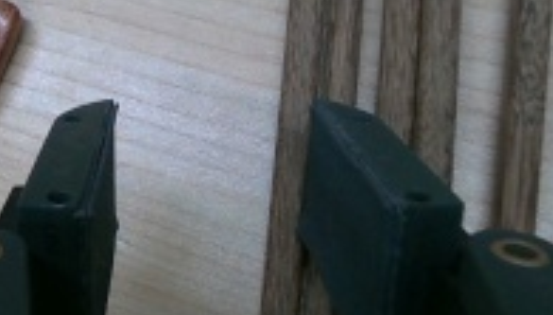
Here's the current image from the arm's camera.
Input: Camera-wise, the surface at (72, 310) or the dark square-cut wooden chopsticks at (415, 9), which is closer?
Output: The surface at (72, 310)
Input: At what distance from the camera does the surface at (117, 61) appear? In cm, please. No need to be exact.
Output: 13 centimetres
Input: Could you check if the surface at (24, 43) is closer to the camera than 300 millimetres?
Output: Yes
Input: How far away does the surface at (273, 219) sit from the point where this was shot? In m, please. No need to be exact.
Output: 0.12 metres
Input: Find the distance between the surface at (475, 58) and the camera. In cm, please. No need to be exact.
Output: 13 centimetres
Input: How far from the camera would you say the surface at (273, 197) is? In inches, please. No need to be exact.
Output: 5 inches
